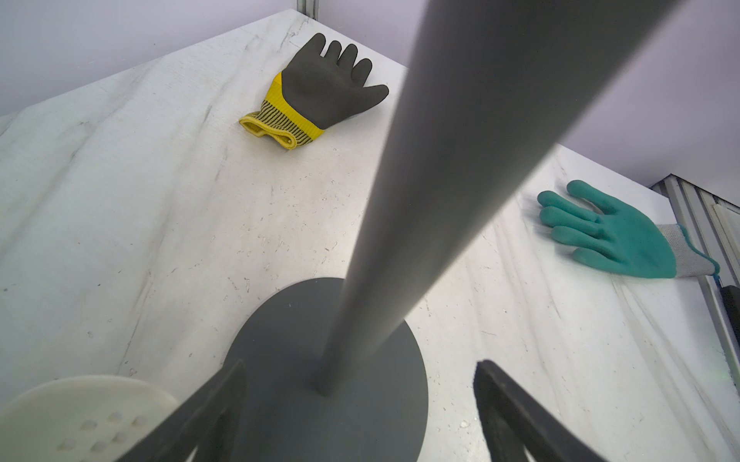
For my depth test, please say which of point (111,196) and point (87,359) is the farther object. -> point (111,196)
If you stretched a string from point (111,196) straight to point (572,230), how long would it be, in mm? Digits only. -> 446
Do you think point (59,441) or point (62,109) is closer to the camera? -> point (59,441)
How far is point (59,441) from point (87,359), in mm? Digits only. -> 57
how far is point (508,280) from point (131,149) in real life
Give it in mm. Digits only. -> 384
